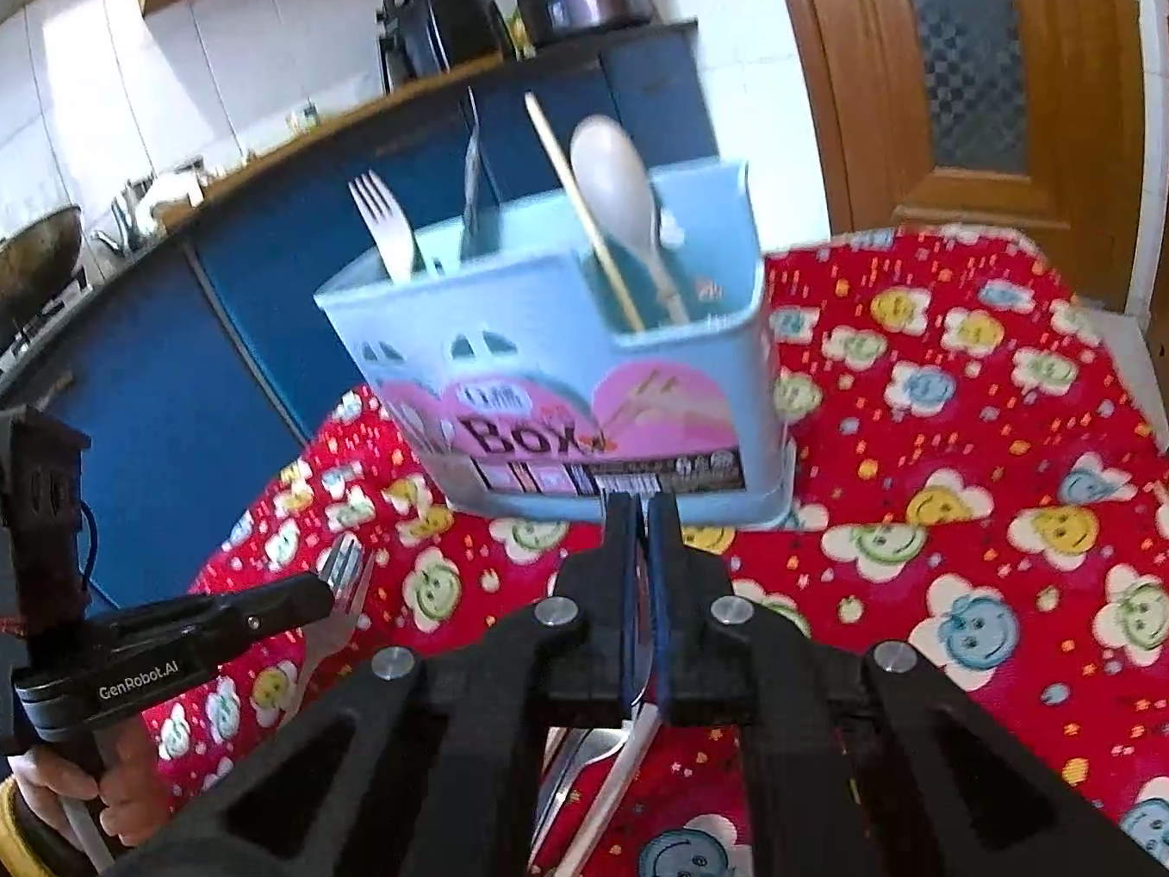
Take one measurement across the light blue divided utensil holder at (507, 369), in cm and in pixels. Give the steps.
Physical size ≈ 14.2 cm
Edges: (525, 200), (580, 519)
Apparent size = √((580 - 525)² + (519 - 200)²) = 324 px
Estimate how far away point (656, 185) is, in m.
0.194
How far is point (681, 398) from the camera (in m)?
0.179
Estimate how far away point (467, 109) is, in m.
0.725
